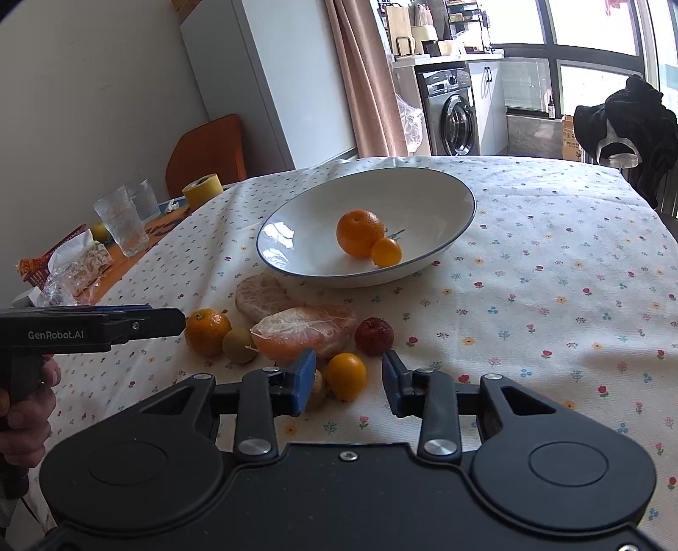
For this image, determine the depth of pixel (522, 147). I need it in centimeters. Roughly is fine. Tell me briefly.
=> Its depth is about 226 centimetres.
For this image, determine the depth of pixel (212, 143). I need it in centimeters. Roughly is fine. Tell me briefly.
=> Its depth is about 109 centimetres.
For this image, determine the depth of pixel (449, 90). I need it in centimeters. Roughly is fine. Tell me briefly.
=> Its depth is about 152 centimetres.
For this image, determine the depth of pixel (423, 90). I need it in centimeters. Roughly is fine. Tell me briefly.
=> Its depth is about 138 centimetres.
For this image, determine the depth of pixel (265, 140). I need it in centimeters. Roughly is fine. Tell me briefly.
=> Its depth is about 105 centimetres.
